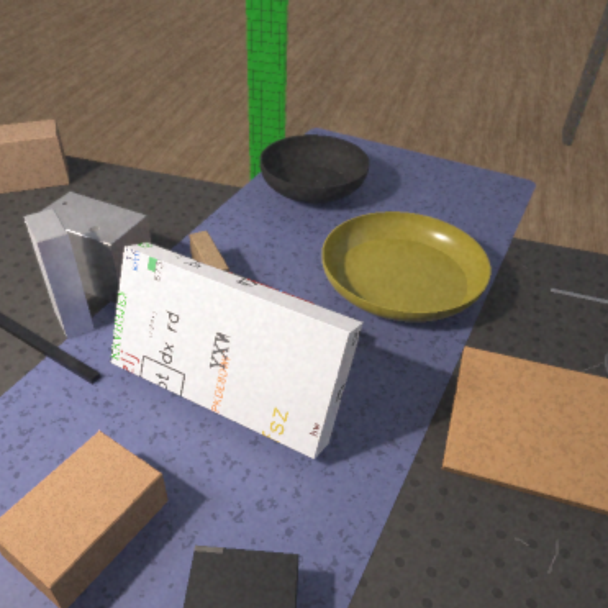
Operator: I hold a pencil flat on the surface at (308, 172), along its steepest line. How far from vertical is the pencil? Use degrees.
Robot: approx. 88°
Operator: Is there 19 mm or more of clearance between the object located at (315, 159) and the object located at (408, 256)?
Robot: yes
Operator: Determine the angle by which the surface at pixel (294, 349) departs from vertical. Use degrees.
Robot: approx. 24°
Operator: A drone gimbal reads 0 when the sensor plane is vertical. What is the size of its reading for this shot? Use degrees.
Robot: approx. 41°
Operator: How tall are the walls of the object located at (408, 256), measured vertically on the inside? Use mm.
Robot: approx. 19 mm
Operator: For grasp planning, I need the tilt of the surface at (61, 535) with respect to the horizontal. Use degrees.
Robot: approx. 0°
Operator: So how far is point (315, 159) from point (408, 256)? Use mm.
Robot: approx. 169 mm
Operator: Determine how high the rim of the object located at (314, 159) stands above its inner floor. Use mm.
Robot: approx. 26 mm
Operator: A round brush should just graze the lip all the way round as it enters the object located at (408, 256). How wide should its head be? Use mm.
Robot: approx. 127 mm
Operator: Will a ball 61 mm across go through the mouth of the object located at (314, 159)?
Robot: yes
